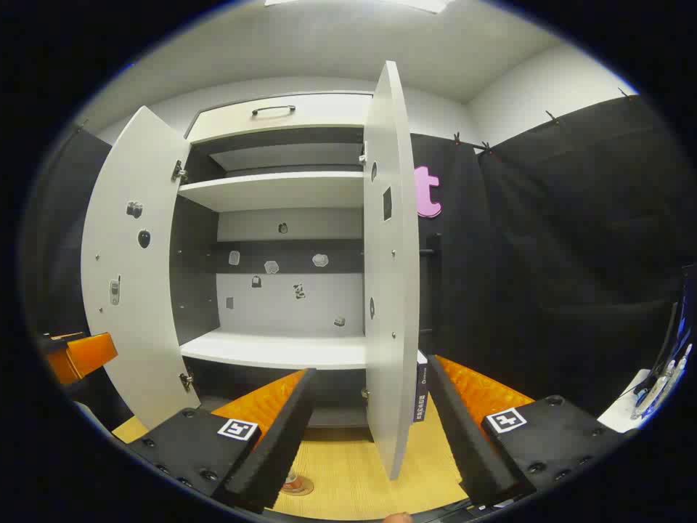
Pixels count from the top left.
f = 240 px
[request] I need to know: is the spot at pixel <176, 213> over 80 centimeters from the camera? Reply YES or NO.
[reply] NO
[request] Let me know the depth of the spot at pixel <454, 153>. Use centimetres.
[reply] 110.4 centimeters
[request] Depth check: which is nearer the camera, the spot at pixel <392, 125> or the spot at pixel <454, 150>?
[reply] the spot at pixel <392, 125>
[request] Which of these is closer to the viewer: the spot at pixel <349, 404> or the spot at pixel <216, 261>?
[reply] the spot at pixel <349, 404>
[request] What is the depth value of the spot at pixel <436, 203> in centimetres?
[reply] 105.1 centimeters
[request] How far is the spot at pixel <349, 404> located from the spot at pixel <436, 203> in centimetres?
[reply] 104.7 centimeters
